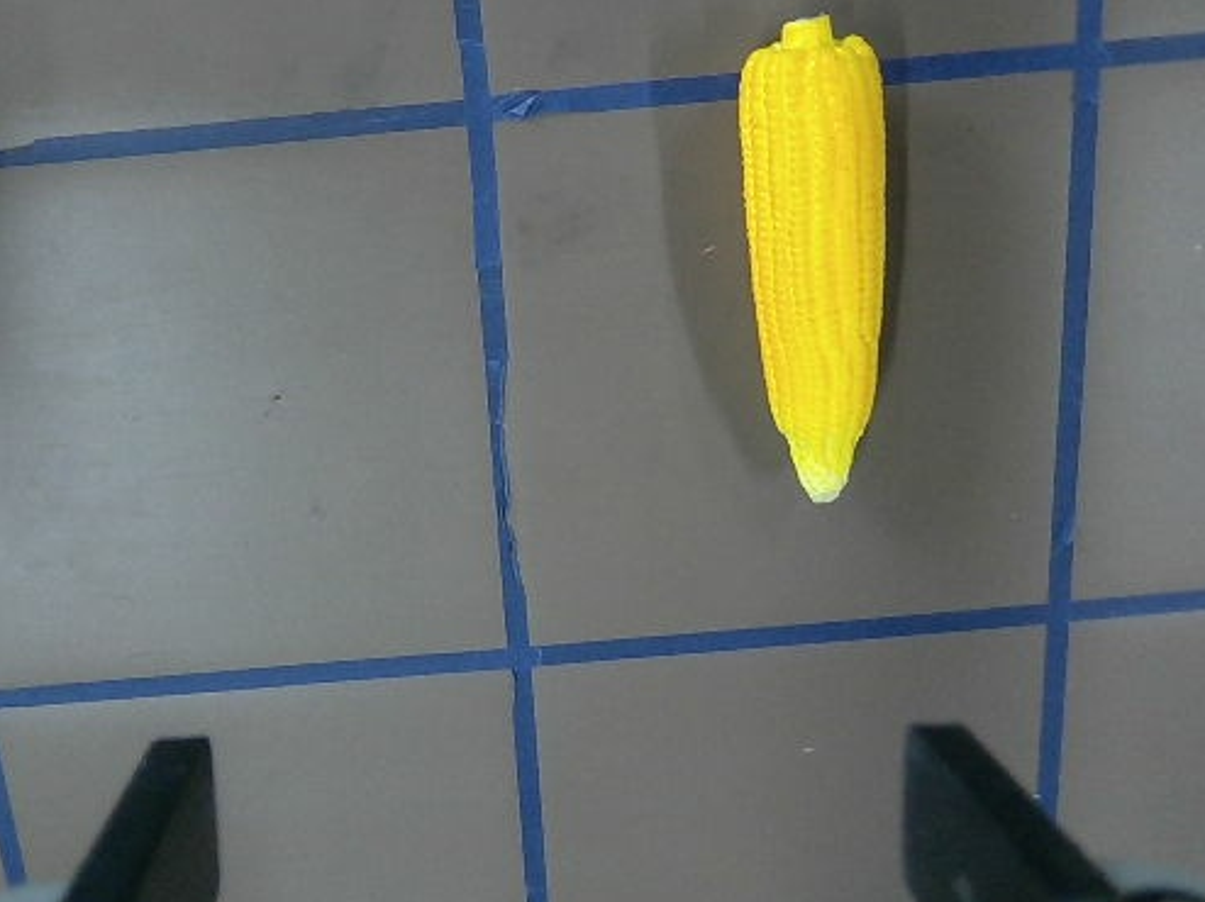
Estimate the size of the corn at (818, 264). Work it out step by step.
Real size: about 18.7 cm
Edges: (806, 21), (831, 501)
Apparent size = sqrt((831 - 806)^2 + (501 - 21)^2) = 481 px
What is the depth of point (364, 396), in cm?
47.1
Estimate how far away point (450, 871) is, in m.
0.54
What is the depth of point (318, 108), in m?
0.44
